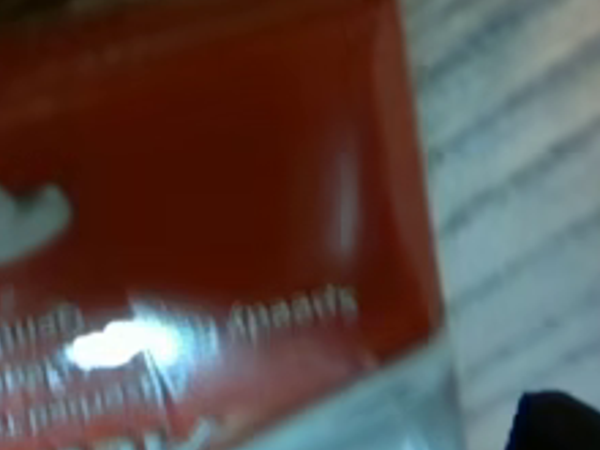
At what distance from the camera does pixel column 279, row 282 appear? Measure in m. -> approximately 0.080 m
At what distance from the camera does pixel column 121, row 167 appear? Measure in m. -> approximately 0.071 m
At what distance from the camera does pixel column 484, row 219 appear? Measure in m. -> approximately 0.122 m
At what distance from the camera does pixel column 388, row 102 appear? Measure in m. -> approximately 0.075 m
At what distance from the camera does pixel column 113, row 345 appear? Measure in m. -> approximately 0.080 m
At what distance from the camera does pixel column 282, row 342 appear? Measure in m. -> approximately 0.084 m
